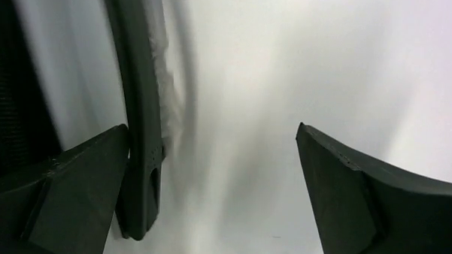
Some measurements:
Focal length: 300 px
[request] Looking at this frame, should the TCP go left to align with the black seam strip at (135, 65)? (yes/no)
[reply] yes
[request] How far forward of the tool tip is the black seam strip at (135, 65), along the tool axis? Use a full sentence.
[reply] Only counting the approach direction, the black seam strip at (135, 65) is forward of the fingertip plane by 0.013 metres.
